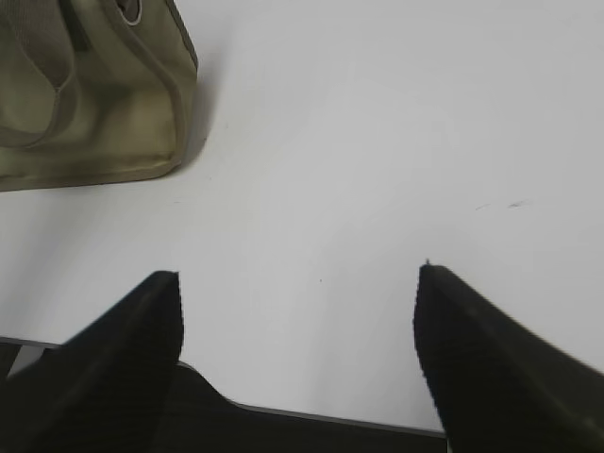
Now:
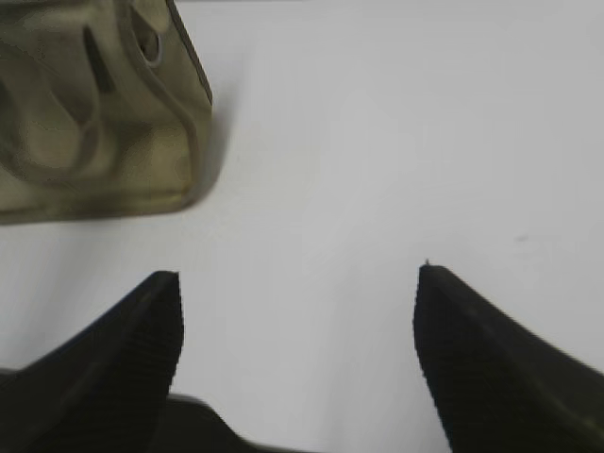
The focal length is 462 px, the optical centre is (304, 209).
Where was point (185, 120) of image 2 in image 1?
[167, 82]
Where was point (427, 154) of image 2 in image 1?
[419, 120]
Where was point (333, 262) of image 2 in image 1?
[322, 231]
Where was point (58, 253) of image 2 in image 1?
[38, 221]
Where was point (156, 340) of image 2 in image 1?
on the gripper
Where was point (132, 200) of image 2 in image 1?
[114, 167]
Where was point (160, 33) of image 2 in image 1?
out of view
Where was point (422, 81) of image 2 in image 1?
[416, 45]
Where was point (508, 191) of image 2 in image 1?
[501, 157]
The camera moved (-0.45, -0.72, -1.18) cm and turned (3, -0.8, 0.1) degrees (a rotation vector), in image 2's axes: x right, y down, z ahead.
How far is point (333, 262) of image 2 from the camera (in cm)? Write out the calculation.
In image 1: (322, 231)
Lens distortion: small
Corrected for the turn = (322, 231) rotated by (-3, 0.8, -0.1) degrees = (329, 255)
Parallax in y = 255 − 262 = -7 px, too small to triangulate
Depth by eye ≈ 39.1 cm
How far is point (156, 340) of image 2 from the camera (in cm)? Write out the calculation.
In image 1: it moves with the camera, so can't triangulate
Depth by eye ≈ 10.2 cm
